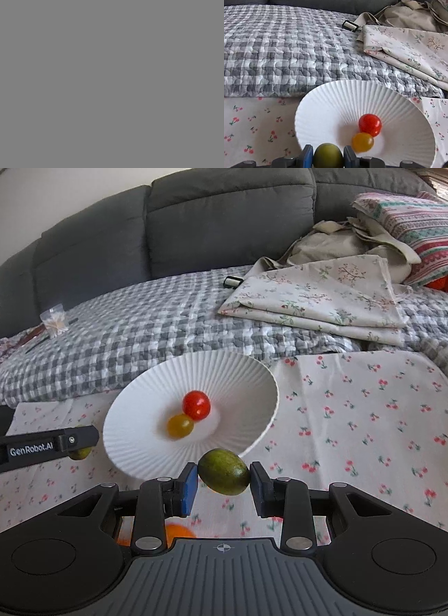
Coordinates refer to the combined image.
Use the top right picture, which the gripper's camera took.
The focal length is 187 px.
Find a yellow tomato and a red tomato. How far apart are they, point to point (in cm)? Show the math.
Yellow tomato: at (362, 142), depth: about 25.2 cm
Red tomato: at (370, 124), depth: about 26.7 cm
Gap in the image plane: about 2.7 cm
Depth gap = 26.7 - 25.2 = 1.5 cm
Straight-line distance = sqrt(gap in the image plane^2 + depth gap^2) = sqrt(2.7^2 + 1.5^2) = 3.1 cm
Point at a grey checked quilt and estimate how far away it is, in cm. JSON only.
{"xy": [256, 50], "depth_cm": 33.4}
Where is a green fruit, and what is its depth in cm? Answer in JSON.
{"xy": [327, 161], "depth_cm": 12.8}
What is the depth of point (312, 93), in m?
0.292
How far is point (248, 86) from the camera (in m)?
0.311
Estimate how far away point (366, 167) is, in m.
0.100
